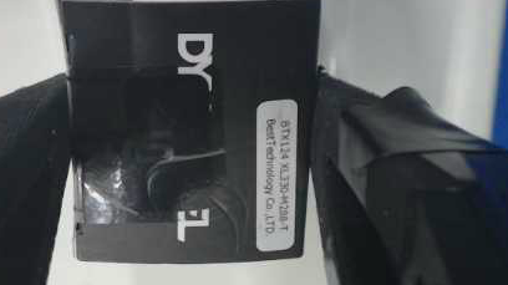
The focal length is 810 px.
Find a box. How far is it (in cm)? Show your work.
Pixel: (189, 19)
Opposite edges: (69, 95), (314, 90)
Span in the image = sqrt((314 - 69)**2 + (95 - 90)**2) = 245 px
Actual span ~ 4.3 cm
Distance from the camera = focal length * actual span / span in the image = 810 * 4.3 / 245 = 14.2 cm
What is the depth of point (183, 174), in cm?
15.1
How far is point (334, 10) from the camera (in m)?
0.197
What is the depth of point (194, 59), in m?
0.141
